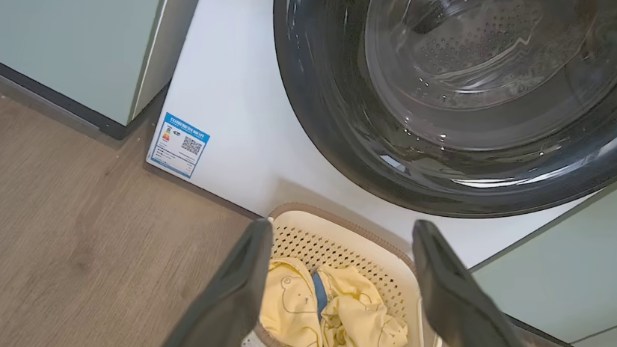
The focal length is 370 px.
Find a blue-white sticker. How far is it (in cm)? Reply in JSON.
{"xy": [178, 145], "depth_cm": 56.6}
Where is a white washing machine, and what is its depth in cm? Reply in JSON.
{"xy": [444, 66], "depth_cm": 46.3}
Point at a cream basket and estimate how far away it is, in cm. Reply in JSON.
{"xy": [318, 238], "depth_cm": 60.8}
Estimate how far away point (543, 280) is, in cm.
70.7
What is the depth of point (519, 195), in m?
0.505
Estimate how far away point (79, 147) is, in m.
0.593
